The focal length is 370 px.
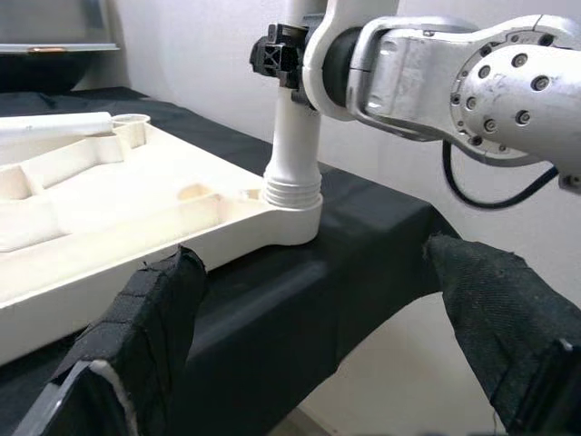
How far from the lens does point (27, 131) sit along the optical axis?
0.386 meters

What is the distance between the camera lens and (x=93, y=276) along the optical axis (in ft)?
0.695

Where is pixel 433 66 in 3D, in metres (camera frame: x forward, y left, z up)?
(0.172, -0.068, 0.075)

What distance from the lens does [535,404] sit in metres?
0.064

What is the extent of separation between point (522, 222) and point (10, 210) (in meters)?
0.495

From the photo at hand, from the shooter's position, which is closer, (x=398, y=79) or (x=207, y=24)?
(x=398, y=79)

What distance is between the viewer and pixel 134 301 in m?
0.072

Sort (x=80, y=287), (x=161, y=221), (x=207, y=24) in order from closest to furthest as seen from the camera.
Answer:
(x=80, y=287) < (x=161, y=221) < (x=207, y=24)

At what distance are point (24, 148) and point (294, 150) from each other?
0.301 metres

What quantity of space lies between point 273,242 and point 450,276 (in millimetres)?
228

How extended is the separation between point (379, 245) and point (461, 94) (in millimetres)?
204

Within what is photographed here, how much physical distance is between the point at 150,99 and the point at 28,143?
1.498 feet

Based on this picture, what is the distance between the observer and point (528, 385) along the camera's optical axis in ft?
0.214

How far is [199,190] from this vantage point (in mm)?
339

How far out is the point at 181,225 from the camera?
28.5cm

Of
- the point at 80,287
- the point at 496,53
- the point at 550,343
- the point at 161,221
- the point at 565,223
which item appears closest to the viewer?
the point at 550,343

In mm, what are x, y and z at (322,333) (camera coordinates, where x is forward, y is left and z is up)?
(298, -26, -90)

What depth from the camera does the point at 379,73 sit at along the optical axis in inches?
7.59

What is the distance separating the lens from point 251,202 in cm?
30.4

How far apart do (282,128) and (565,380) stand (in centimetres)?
24.7

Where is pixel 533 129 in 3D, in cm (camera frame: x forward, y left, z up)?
(14.7, -9.9, 3.9)

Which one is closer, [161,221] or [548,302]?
[548,302]
